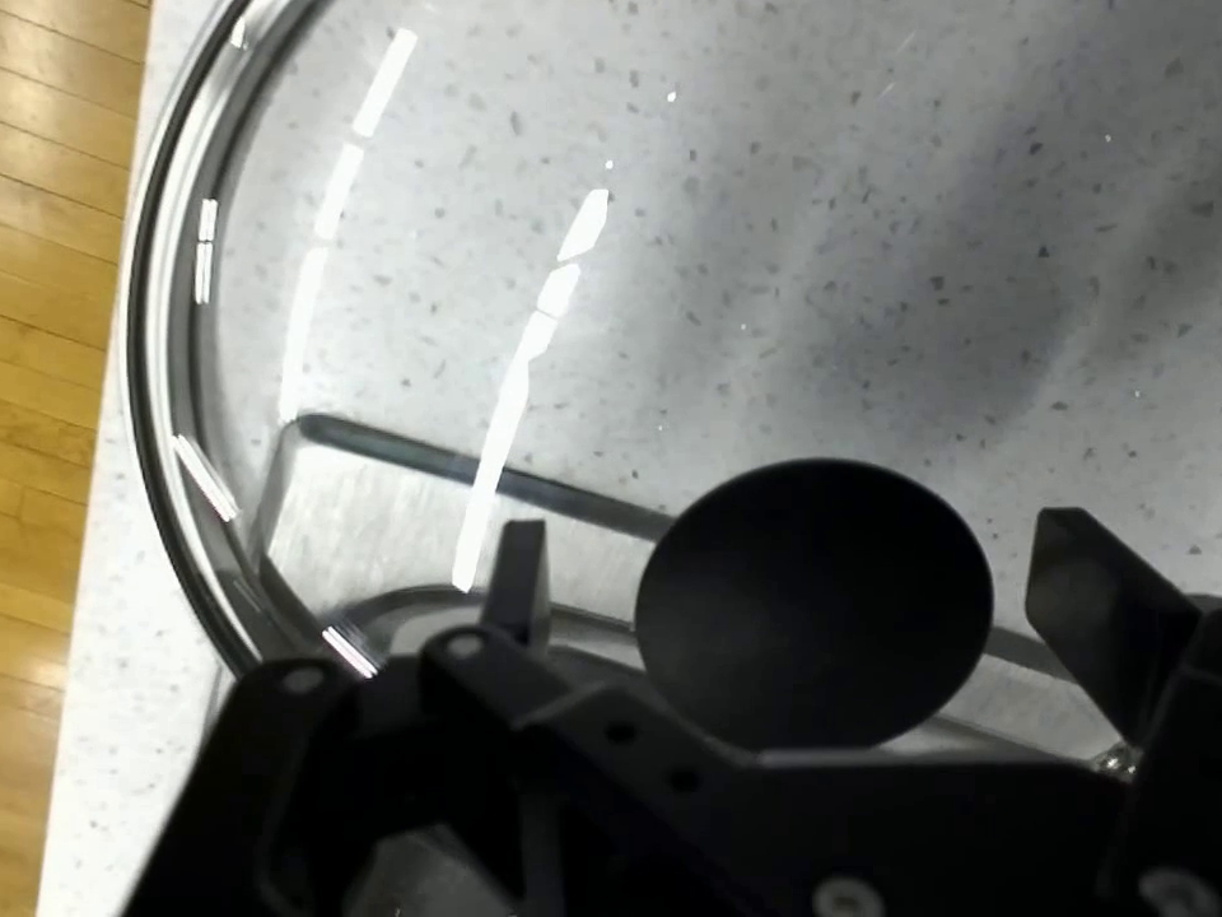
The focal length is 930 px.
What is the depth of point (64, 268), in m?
1.11
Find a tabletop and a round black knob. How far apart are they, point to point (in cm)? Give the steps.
Tabletop: pixel (127, 739), depth: about 26.6 cm
Round black knob: pixel (812, 611), depth: about 15.0 cm
Difference in the image plane: about 18.1 cm
Depth difference = 26.6 - 15.0 = 11.6 cm
Straight-line distance = sqrt(difference in the image plane^2 + depth difference^2) = sqrt(18.1^2 + 11.6^2) = 21.5 cm
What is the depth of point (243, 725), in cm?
9.8
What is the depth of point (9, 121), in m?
1.03
